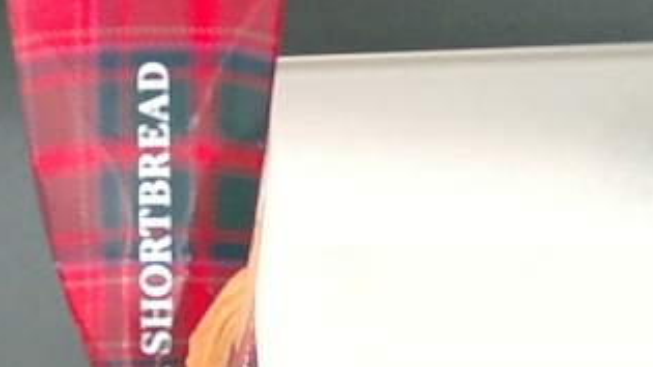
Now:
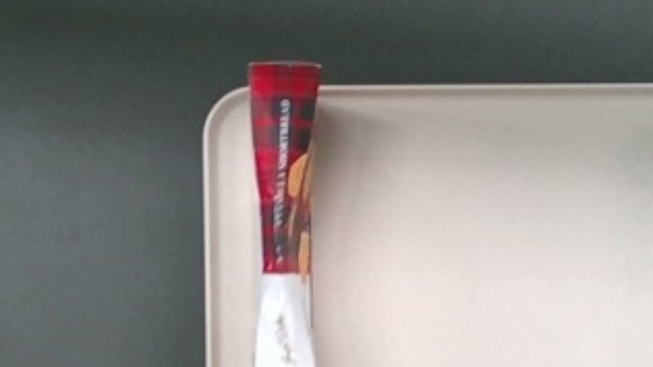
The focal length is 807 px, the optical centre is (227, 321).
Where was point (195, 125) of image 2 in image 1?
hidden
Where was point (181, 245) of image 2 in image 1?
hidden
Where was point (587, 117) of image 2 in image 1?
[567, 82]
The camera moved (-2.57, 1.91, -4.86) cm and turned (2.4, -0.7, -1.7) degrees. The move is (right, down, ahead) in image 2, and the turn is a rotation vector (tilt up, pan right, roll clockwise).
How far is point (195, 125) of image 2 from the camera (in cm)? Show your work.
Match in image 1: hidden, so can't triangulate
Depth by eye ≈ 55.6 cm
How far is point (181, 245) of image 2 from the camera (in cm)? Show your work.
Match in image 1: hidden, so can't triangulate
Depth by eye ≈ 56.0 cm
